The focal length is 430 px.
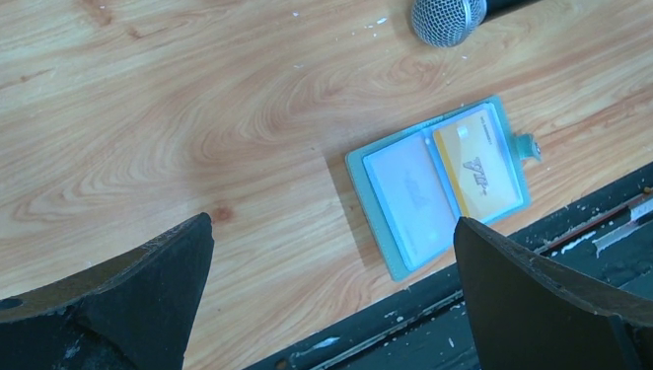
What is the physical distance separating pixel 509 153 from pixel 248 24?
240 millimetres

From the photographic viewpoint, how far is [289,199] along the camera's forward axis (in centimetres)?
32.9

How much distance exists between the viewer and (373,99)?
0.341 m

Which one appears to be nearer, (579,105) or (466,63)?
(466,63)

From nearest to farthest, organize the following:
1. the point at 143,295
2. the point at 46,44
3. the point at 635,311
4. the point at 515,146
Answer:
the point at 635,311 → the point at 143,295 → the point at 46,44 → the point at 515,146

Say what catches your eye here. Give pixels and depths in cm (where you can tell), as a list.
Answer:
- gold-yellow credit card (475, 171): 35.2 cm
- black rail (525, 237)
- pale card (409, 193): 33.0 cm

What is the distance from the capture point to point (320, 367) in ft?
1.140

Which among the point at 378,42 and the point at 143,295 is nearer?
the point at 143,295

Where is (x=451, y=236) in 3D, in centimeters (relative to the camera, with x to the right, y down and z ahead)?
(10.1, 4.1, 34.3)

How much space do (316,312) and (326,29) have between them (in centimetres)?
22.2

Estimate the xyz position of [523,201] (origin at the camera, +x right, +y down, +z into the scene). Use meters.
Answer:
(0.172, 0.015, 0.369)

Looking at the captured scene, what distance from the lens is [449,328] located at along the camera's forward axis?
14.44 inches

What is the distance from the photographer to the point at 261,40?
31.9cm

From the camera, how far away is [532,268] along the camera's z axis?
98 mm

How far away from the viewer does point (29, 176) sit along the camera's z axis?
288 millimetres

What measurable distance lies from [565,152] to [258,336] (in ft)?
1.031

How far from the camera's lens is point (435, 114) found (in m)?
0.354

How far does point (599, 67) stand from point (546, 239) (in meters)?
0.169
